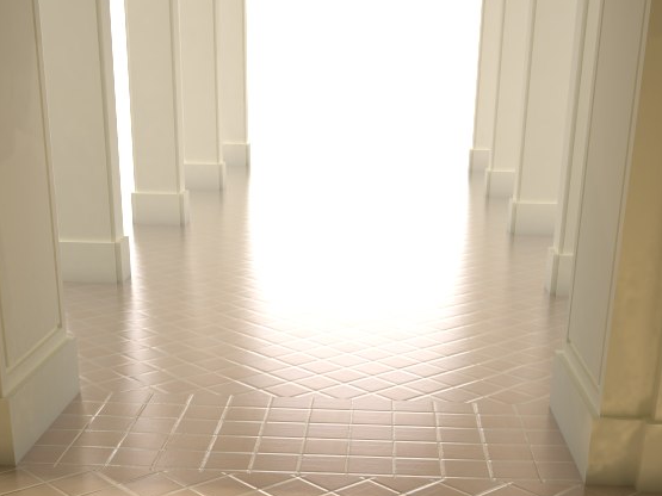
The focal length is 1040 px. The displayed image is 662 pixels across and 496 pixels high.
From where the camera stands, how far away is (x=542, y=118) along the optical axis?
1481 centimetres

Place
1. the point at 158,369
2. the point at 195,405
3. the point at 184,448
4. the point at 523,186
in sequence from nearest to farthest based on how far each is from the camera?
the point at 184,448
the point at 195,405
the point at 158,369
the point at 523,186

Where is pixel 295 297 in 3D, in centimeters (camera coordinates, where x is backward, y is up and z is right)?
(-1096, -51, -37)

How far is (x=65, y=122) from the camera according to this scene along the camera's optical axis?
11.3 m

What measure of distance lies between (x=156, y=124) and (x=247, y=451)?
9111mm

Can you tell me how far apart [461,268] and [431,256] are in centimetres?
76

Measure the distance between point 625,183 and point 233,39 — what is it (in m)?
17.2

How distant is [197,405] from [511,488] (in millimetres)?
2500

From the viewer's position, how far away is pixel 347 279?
11.9 metres

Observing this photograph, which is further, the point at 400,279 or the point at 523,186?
the point at 523,186

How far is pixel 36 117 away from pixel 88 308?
11.5 feet

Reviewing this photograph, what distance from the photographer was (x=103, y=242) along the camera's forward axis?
1144cm

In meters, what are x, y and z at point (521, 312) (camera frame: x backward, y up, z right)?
(-10.48, -0.64, 1.89)

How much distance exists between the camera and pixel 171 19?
14.9 metres

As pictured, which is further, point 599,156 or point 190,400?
point 190,400

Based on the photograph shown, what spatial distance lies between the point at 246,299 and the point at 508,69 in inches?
363

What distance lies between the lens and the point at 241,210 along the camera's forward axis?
54.8 feet

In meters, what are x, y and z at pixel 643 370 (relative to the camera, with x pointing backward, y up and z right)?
(-6.10, -0.70, 1.83)

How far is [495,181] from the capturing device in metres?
18.8

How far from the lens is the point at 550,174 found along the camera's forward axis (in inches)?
588

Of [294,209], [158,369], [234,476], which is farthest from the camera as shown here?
[294,209]

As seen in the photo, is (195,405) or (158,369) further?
(158,369)

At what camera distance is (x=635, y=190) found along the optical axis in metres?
5.93
